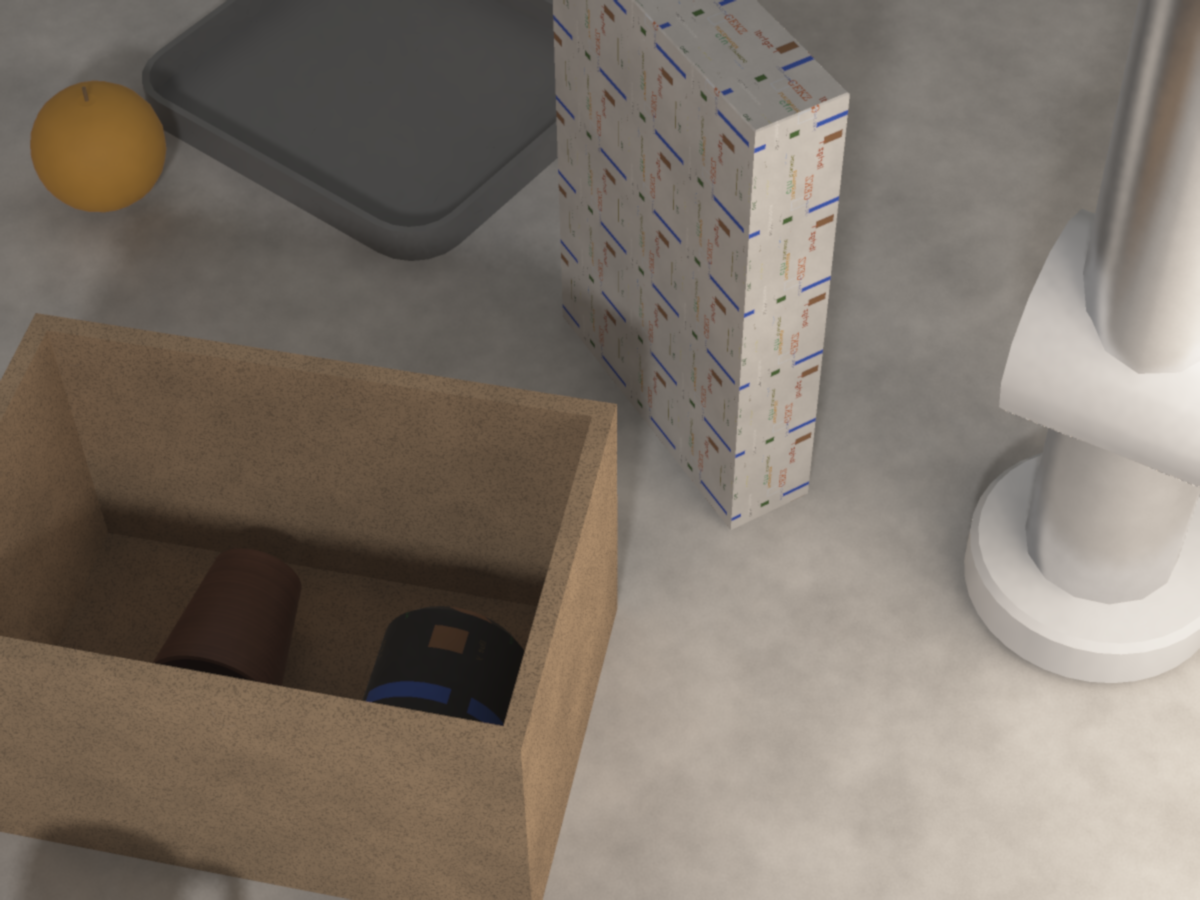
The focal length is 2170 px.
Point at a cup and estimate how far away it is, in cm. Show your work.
Position in the image: (238, 619)
Edges: (188, 603), (293, 624)
Span in the image = √((293 − 188)² + (624 − 603)²) = 107 px
Actual span ≈ 5.5 cm
Distance from the camera = focal length × actual span / span in the image = 2170 × 5.5 / 107 = 111.5 cm
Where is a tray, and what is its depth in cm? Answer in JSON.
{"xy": [370, 108], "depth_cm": 144.1}
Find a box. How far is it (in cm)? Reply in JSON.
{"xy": [701, 229], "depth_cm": 108.5}
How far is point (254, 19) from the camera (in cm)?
150.1
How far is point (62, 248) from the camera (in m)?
1.364
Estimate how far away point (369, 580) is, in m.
1.193
